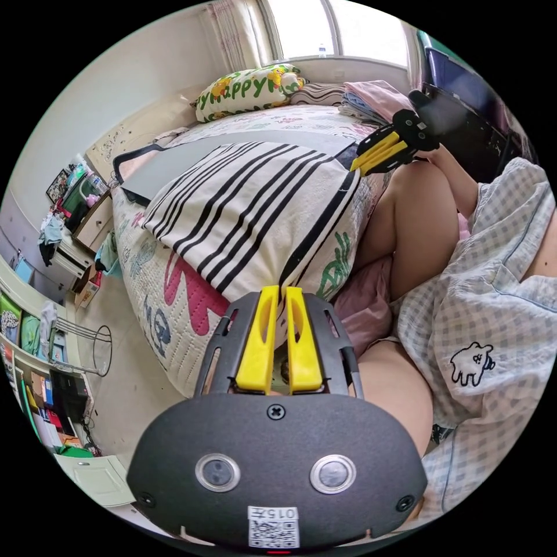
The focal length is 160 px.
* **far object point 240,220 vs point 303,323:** point 240,220
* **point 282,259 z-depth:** 16.6 cm
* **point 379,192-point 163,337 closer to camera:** point 163,337
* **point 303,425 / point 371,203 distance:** 45.5 cm
